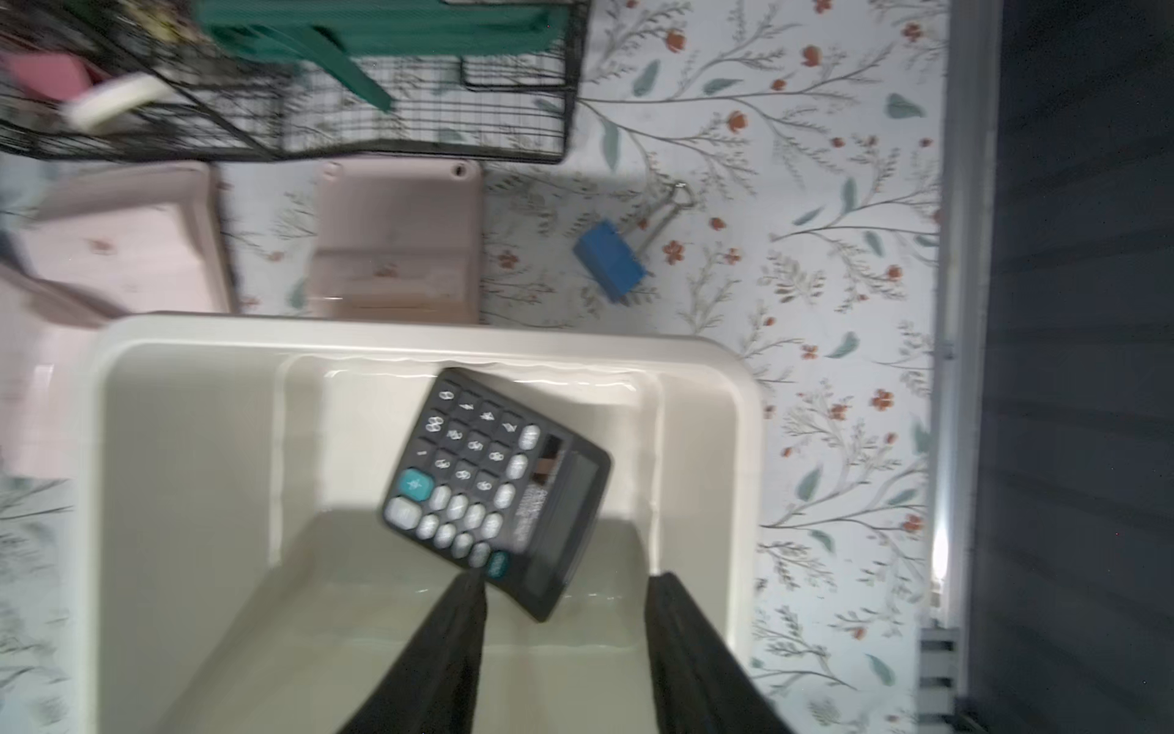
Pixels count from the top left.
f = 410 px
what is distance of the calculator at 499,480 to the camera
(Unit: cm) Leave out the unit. 29.1
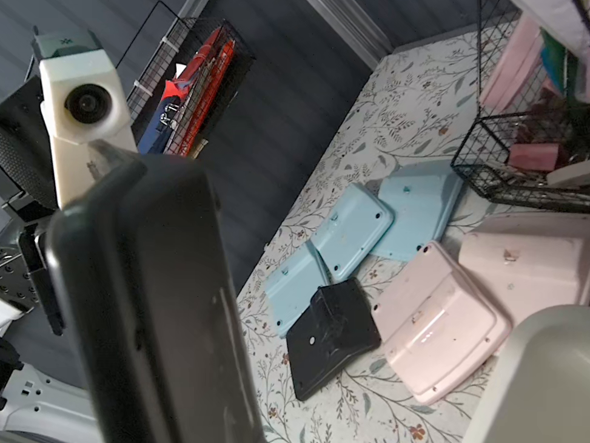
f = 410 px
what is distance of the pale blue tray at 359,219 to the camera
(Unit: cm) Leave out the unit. 60.9
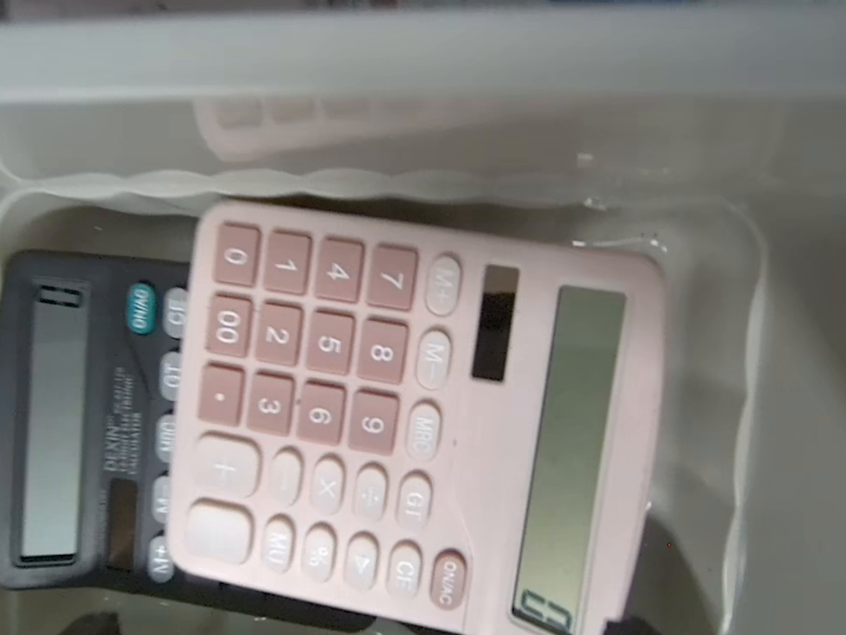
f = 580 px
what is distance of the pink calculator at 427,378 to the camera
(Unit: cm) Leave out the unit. 17.3
